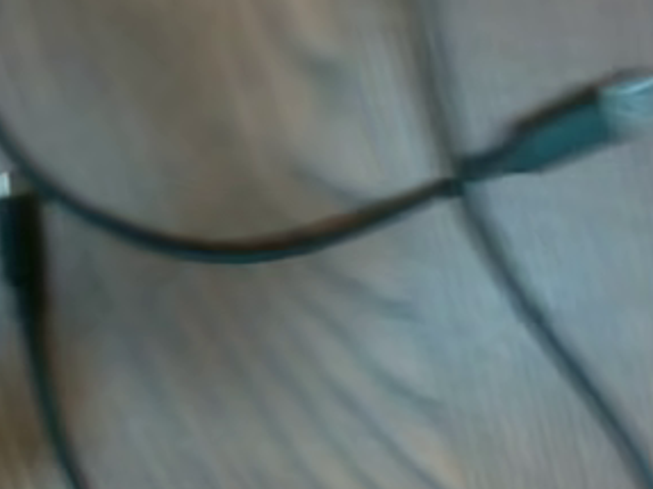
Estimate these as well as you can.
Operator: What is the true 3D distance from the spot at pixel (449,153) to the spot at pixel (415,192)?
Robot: approximately 1.4 cm
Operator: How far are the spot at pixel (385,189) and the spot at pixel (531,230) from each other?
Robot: approximately 4.2 cm
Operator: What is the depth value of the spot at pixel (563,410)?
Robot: approximately 22.3 cm
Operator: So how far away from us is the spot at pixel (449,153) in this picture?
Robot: approximately 21.0 cm
